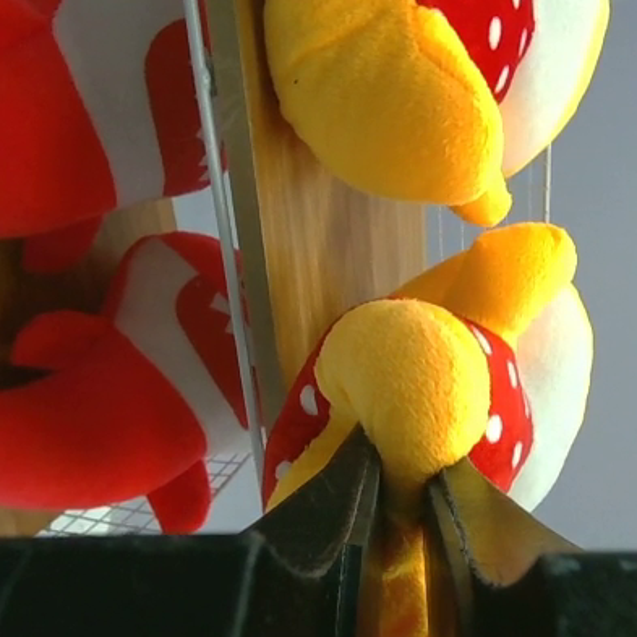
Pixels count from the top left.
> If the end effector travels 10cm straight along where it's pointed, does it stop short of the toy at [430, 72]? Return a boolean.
false
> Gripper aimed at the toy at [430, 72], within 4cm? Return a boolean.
false
